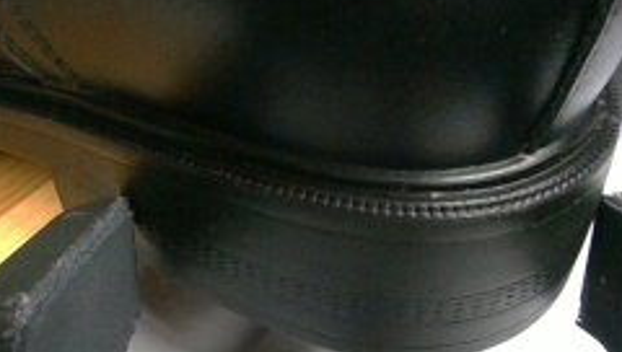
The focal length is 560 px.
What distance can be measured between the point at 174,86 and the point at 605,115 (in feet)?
0.20

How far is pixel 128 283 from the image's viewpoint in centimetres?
9.1

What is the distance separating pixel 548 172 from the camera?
75mm

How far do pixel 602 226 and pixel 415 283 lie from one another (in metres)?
0.03

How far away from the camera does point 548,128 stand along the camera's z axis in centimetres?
7.2

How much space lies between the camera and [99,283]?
0.08 m

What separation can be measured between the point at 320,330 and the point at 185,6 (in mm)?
50

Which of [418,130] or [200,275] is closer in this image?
[418,130]

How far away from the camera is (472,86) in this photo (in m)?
0.07

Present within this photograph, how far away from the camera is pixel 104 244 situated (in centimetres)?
8.2

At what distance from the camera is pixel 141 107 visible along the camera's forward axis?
0.272 ft

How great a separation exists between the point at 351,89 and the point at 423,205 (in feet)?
0.06

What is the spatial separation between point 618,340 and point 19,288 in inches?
3.37

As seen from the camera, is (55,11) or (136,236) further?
(136,236)

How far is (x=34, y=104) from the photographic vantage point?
9.0 centimetres

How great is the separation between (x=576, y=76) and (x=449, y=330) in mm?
39

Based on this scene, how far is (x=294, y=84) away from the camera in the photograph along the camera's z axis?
0.07m

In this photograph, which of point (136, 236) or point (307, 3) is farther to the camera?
point (136, 236)

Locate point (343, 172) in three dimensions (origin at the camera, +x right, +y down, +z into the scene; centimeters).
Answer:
(0.4, 0.0, 7.4)

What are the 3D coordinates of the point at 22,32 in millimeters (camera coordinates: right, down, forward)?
(-42, -21, 82)

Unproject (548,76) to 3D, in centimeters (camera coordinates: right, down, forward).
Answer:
(2.8, -1.2, 6.7)
